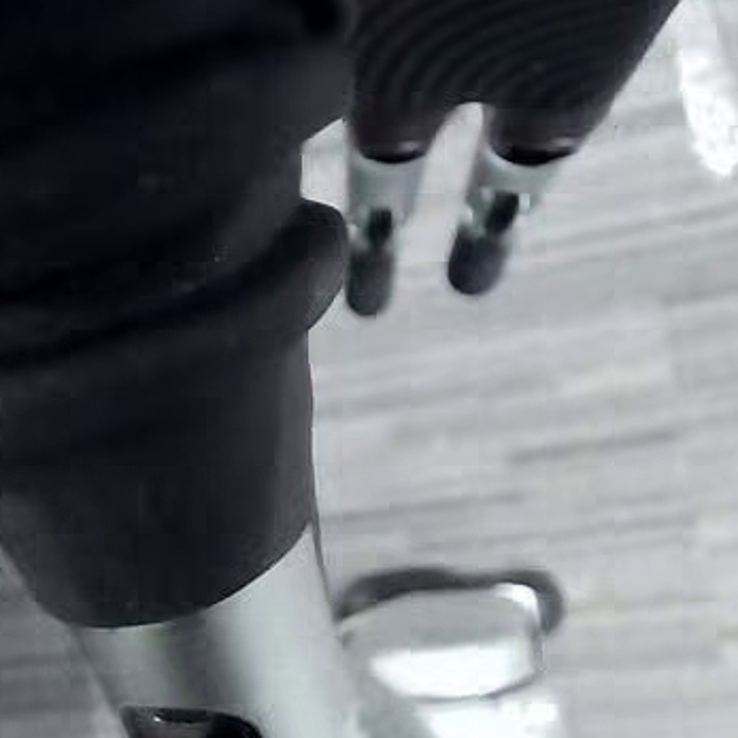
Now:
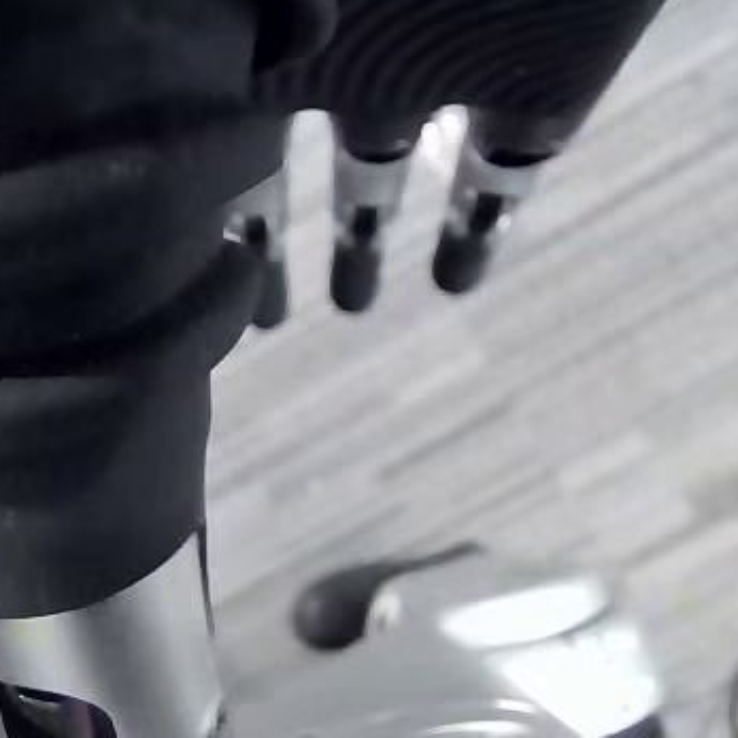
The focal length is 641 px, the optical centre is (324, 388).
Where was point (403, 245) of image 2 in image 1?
[627, 225]
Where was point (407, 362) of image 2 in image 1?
[583, 351]
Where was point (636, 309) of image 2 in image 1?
out of view
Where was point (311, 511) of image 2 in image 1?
[428, 462]
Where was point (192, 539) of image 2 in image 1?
on the gripper
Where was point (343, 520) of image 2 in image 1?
[458, 483]
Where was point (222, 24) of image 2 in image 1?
on the gripper
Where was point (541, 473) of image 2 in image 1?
[680, 514]
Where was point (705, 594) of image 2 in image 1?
out of view
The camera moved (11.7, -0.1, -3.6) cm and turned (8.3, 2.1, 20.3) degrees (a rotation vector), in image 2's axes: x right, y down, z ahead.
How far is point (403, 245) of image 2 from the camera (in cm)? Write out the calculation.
Same point in image 1: (627, 225)
Lens distortion: small
With the camera's turn undone = (627, 225) rotated by (-8.3, -2.1, -20.3) degrees = (534, 236)
Shift in x = 534 - 403 = 131 px
Pixels from centre = 534 - 324 = 210 px
Depth = (focal length * move right - pixels from centre * move ahead) / shift = (641 * 11.7 - 210 * (-3.6)) / 131 = (7499.7 - (-756)) / 131 = 8255.7 / 131 = 63.0 cm
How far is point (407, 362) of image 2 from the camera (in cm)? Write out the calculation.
Same point in image 1: (583, 351)
Lens distortion: small
With the camera's turn undone = (583, 351) rotated by (-8.3, -2.1, -20.3) degrees = (543, 360)
Shift in x = 543 - 407 = 136 px
Pixels from centre = 543 - 324 = 219 px
Depth = (focal length * move right - pixels from centre * move ahead) / shift = (641 * 11.7 - 219 * (-3.6)) / 136 = (7499.7 - (-788.4)) / 136 = 8288.1 / 136 = 60.9 cm
